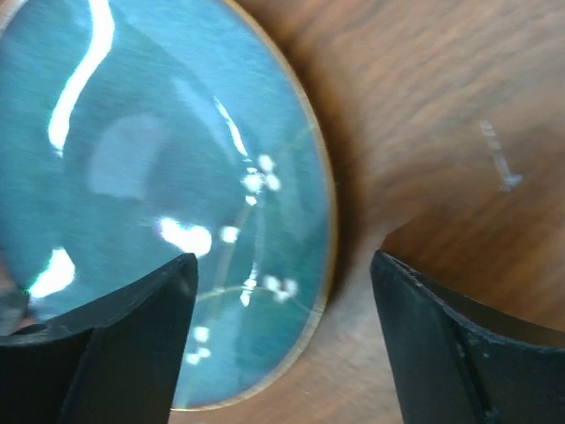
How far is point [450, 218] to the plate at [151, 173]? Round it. 14 centimeters
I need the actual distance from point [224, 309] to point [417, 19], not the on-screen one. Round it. 15 centimeters
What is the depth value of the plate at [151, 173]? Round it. 18 centimeters
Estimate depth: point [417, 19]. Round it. 12 centimeters
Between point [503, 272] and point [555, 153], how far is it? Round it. 4 centimeters
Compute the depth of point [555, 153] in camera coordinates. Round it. 11 centimeters
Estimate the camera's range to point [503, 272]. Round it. 12 centimeters
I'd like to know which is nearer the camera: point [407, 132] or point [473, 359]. Point [473, 359]
